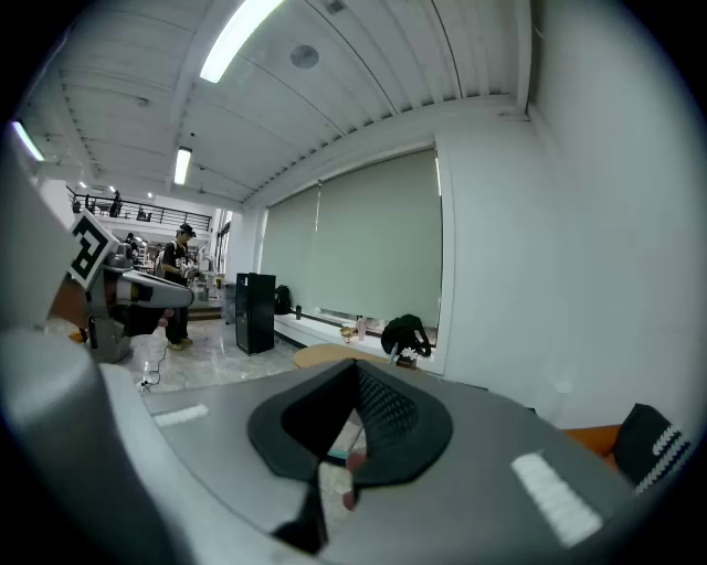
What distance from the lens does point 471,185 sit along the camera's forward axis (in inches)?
43.38

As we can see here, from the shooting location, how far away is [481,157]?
102.8 cm

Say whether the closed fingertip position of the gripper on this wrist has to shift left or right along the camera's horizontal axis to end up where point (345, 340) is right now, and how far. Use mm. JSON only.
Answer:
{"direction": "left", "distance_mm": 113}

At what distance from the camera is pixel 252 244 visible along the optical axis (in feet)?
10.788

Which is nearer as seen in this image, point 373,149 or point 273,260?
point 373,149

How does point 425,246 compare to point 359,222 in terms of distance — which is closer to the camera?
point 425,246

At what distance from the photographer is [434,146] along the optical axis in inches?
55.75

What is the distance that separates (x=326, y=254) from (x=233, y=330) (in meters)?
2.240

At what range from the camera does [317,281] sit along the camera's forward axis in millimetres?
2314

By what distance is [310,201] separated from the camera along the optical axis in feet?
8.134

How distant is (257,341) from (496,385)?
2.548 m

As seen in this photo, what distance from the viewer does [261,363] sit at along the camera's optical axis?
1.680 metres

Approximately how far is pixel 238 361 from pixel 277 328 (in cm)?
96.7

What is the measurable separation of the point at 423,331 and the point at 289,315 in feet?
6.867

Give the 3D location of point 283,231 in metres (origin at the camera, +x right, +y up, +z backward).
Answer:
(-1.355, 0.916, -2.871)

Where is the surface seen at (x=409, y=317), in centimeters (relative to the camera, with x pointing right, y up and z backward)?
(48.9, -34.1, -148.5)

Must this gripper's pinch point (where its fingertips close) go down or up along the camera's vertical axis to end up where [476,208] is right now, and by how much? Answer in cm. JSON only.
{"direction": "up", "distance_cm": 62.7}

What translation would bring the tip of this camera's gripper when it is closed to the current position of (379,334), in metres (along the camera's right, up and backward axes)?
(0.271, -0.574, -1.744)

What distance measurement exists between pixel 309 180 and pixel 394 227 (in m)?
1.716

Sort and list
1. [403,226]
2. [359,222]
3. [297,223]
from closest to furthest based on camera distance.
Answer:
1. [403,226]
2. [359,222]
3. [297,223]

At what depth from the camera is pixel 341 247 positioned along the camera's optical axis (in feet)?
6.854

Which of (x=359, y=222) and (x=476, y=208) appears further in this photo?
(x=359, y=222)

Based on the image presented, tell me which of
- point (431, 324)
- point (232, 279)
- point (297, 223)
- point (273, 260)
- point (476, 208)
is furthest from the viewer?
point (232, 279)

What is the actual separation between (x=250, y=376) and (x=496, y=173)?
2.915m

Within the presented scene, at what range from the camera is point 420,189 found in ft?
5.095

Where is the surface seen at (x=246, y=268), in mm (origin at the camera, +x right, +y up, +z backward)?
(-2502, 271, -3398)

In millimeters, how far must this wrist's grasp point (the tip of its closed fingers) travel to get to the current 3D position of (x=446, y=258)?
1352
